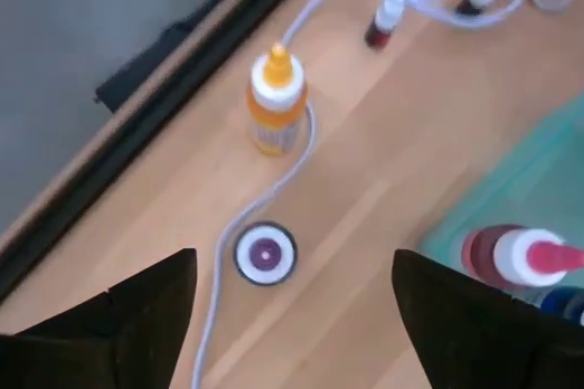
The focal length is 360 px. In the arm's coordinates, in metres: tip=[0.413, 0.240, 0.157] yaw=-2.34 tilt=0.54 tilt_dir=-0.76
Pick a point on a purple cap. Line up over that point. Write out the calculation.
Purple cap: pixel (265, 253)
Where the gripper would land: (282, 271)
Gap right in the picture ≈ -0.008 m
Gap up in the picture ≈ 0.009 m
Picture right, in the arm's axes = (cos(yaw), sin(yaw)) = (cos(-2.34), sin(-2.34)) = (-0.696, -0.718)
Picture up, in the arm's axes = (-sin(yaw), cos(yaw)) = (0.718, -0.696)
Move = gap right × picture right + gap up × picture up = -0.008 × (-0.696, -0.718) + 0.009 × (0.718, -0.696) = (0.012, -0.001) m
New position = tip + move = (0.413, 0.240) + (0.012, -0.001) = (0.425, 0.239) m
Distance to move = √(0.012² + (-0.001)²) = 0.012 m
Already lined up (within 0.02 m)? 0.012 < 0.02, so yes
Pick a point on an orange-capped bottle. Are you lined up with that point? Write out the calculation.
Orange-capped bottle: pixel (276, 101)
Where the gripper would land: (282, 271)
Gap right in the picture ≈ -0.001 m
Gap up in the picture ≈ 0.085 m
Picture right, in the arm's axes = (cos(yaw), sin(yaw)) = (cos(-2.34), sin(-2.34)) = (-0.696, -0.718)
Picture up, in the arm's axes = (-sin(yaw), cos(yaw)) = (0.718, -0.696)
Move = gap right × picture right + gap up × picture up = -0.001 × (-0.696, -0.718) + 0.085 × (0.718, -0.696) = (0.062, -0.058) m
New position = tip + move = (0.413, 0.240) + (0.062, -0.058) = (0.475, 0.182) m
Distance to move = √(0.062² + (-0.058)²) = 0.085 m
Lined up (within 0.02 m)? 0.085 ≥ 0.02, so no
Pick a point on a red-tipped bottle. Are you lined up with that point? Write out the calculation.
Red-tipped bottle: pixel (519, 255)
Where the gripper would land: (282, 271)
Gap right in the picture ≈ 0.112 m
Gap up in the picture ≈ 0.007 m
Picture right, in the arm's axes = (cos(yaw), sin(yaw)) = (cos(-2.34), sin(-2.34)) = (-0.696, -0.718)
Picture up, in the arm's axes = (-sin(yaw), cos(yaw)) = (0.718, -0.696)
Move = gap right × picture right + gap up × picture up = 0.112 × (-0.696, -0.718) + 0.007 × (0.718, -0.696) = (-0.073, -0.085) m
New position = tip + move = (0.413, 0.240) + (-0.073, -0.085) = (0.340, 0.155) m
Distance to move = √((-0.073)² + (-0.085)²) = 0.112 m
Lined up (within 0.02 m)? 0.112 ≥ 0.02, so no
